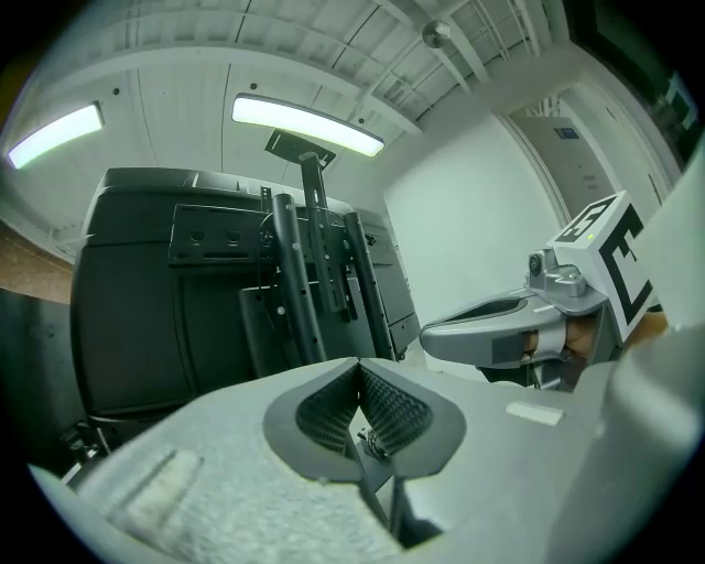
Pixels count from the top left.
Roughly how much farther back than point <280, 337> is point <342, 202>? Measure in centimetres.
~38.3 centimeters
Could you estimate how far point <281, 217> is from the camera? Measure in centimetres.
~30.9 centimeters
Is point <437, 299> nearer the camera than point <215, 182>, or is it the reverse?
Point <215, 182>
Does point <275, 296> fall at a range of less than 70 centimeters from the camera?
Yes
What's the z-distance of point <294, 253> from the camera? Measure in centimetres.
~30.2 centimeters
